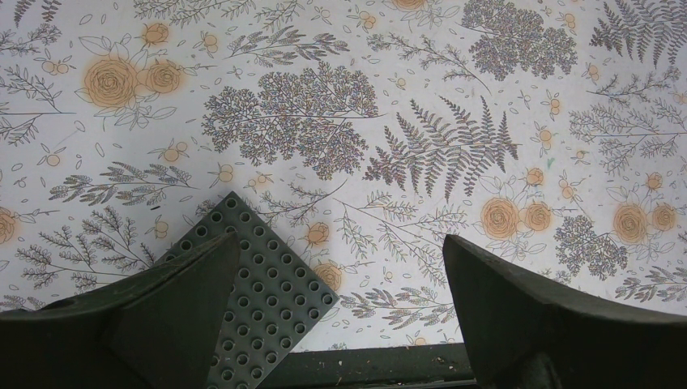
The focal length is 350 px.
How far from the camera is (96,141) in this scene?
28.3 cm

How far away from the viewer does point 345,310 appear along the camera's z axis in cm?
30.3

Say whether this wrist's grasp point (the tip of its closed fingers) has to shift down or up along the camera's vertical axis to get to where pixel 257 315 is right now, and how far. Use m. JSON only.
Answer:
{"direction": "down", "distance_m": 0.077}

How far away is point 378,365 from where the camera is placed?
30.9cm

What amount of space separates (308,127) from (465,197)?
0.525ft

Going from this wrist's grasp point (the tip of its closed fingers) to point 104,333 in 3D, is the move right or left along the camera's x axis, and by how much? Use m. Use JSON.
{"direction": "left", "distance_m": 0.044}

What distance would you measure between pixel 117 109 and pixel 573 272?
1.454ft

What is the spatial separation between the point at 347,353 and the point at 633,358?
0.917ft

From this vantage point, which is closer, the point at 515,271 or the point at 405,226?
the point at 515,271

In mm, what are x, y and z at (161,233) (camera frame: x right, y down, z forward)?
(-151, 29, 285)

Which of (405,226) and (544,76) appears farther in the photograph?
(544,76)

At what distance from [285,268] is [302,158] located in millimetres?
96

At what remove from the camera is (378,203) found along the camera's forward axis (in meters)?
0.315

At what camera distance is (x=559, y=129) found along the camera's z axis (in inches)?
13.79

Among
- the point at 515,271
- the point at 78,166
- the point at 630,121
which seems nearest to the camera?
the point at 515,271

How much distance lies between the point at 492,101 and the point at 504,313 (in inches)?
11.64

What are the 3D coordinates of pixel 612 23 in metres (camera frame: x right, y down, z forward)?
(0.289, -0.189, 0.371)

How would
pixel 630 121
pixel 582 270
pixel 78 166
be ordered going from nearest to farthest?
pixel 78 166, pixel 582 270, pixel 630 121

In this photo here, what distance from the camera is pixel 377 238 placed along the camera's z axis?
0.312 meters

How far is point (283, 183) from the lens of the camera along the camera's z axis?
0.303 m

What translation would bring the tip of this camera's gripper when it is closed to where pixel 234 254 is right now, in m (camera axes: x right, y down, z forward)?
(-0.044, 0.004, -0.005)

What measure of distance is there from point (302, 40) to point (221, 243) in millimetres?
247

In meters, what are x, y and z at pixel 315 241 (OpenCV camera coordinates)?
(-0.026, 0.038, 0.304)

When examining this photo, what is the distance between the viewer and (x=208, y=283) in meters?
0.115

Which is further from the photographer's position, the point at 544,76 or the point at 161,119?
the point at 544,76

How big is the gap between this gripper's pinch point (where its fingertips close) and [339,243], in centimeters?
15.9

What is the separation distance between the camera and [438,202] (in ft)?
1.063
